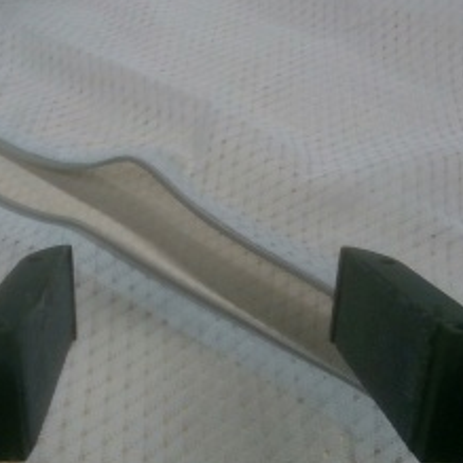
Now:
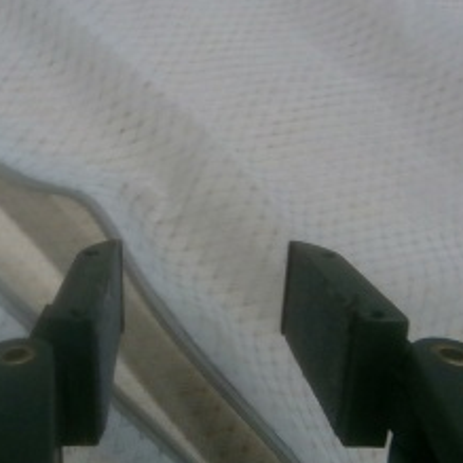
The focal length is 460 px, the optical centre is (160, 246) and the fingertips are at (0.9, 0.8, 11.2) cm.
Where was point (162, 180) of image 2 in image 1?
[186, 146]
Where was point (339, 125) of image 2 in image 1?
[317, 76]
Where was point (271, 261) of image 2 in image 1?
[298, 182]
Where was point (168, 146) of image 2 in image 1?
[184, 122]
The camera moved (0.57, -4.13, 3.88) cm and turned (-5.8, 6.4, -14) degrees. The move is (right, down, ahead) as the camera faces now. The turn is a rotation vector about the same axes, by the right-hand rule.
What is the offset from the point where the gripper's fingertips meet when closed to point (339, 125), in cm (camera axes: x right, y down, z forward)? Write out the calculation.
In image 1: (317, 76)
Lens distortion: small
Without the rotation = (317, 76) rotated by (5.8, -6.4, 14) degrees = (308, 66)
Parallax in y = 66 - 125 = -59 px
Pixels from centre = 66 - 246 = -180 px
Depth = (focal length · move down - pixels from centre · move ahead) / parallax = (460 · (-4.13) - (-180) · 3.88) / (-59) = (-1899.8 - (-698.4)) / (-59) = -1201.4 / (-59) = 20.4 cm
Right of the camera = (x - centre x) · depth / focal length = (339 - 160) · 20.4 / 460 = 7.9 cm
Down from the camera = (y - centre y) · depth / focal length = (125 - 246) · 20.4 / 460 = -5.4 cm
Offset = (right, down, depth) - fingertips = (7.9, -5.4, 20.4) - (0.9, 0.8, 11.2) = (7.0, -6.2, 9.2) cm
Between the fingers? no
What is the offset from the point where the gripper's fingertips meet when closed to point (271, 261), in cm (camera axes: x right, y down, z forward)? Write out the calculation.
In image 1: (298, 182)
Lens distortion: small
Without the rotation = (298, 182) rotated by (5.8, -6.4, 14) degrees = (262, 166)
Parallax in y = 166 - 261 = -95 px
Pixels from centre = 166 - 246 = -80 px
Depth = (focal length · move down - pixels from centre · move ahead) / parallax = (460 · (-4.13) - (-80) · 3.88) / (-95) = (-1899.8 - (-310.4)) / (-95) = -1589.4 / (-95) = 16.7 cm
Right of the camera = (x - centre x) · depth / focal length = (271 - 160) · 16.7 / 460 = 4.0 cm
Down from the camera = (y - centre y) · depth / focal length = (261 - 246) · 16.7 / 460 = 0.5 cm
Offset = (right, down, depth) - fingertips = (4.0, 0.5, 16.7) - (0.9, 0.8, 11.2) = (3.1, -0.3, 5.5) cm
Between the fingers? no
